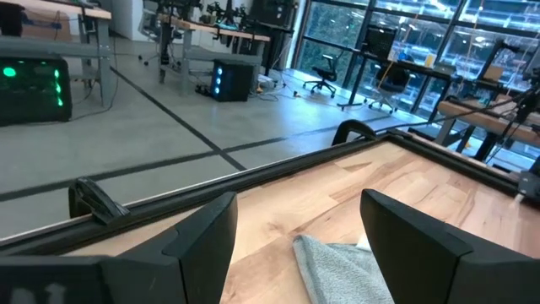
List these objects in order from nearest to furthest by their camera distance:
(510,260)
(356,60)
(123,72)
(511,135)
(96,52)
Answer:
1. (510,260)
2. (511,135)
3. (96,52)
4. (123,72)
5. (356,60)

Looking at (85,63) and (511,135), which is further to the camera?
(85,63)

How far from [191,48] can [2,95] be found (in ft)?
5.984

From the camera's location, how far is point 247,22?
11.845 ft

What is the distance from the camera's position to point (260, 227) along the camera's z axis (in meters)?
0.339

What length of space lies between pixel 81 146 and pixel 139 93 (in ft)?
4.630

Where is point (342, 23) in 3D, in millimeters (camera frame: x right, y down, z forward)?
(1270, -2382, 4921)

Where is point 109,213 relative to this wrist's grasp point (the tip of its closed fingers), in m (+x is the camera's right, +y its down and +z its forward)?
(-0.172, 0.039, 0.159)

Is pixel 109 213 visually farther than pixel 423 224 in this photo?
Yes

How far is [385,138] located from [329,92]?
471.8 centimetres

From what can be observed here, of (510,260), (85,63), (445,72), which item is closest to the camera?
(510,260)

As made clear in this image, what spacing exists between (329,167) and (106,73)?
108.43 inches

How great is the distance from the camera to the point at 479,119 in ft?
5.606

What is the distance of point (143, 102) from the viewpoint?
2958 millimetres

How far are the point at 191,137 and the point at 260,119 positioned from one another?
102.7 centimetres

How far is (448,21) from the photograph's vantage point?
405.1 cm

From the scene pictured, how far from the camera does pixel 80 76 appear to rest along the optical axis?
2.658 meters

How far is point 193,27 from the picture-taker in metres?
3.016

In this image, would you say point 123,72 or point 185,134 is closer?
point 185,134

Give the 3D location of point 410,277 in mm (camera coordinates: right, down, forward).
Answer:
(38, 34, 75)

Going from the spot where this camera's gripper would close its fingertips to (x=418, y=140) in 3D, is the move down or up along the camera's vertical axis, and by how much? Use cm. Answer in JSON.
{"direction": "up", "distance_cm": 6.0}

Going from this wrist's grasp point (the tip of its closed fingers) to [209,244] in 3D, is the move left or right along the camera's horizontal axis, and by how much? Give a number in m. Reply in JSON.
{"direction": "left", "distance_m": 0.027}

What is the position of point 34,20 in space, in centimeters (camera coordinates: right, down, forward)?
(-270.6, -152.0, 307.1)

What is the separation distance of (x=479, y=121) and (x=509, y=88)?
1575mm

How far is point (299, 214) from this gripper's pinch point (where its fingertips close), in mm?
281

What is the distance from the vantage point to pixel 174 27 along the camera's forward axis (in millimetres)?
3336

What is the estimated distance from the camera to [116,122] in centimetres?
240.1
